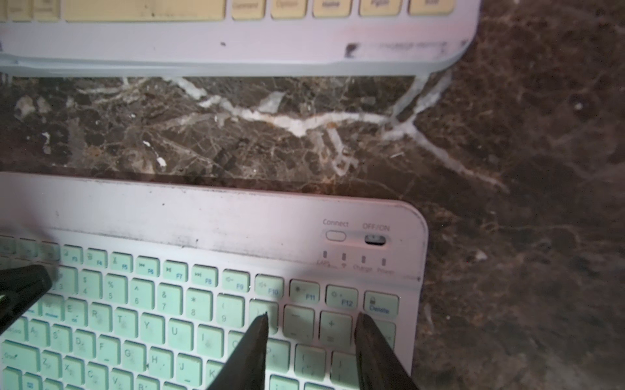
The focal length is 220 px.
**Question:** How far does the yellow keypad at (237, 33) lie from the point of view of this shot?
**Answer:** 9.0 centimeters.

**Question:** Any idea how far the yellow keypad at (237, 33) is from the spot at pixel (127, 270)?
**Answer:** 11.5 centimeters.

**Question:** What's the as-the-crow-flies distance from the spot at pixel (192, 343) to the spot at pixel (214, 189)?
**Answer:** 7.0 centimeters.

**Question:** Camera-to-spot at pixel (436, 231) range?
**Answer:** 9.2 centimeters.

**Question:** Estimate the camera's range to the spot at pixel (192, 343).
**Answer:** 10.5 centimeters.

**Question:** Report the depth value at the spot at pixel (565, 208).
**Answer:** 8.3 centimeters.

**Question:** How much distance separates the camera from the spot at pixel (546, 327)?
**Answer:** 8.6 centimeters.

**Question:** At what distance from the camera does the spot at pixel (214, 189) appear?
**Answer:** 10.0 centimeters.

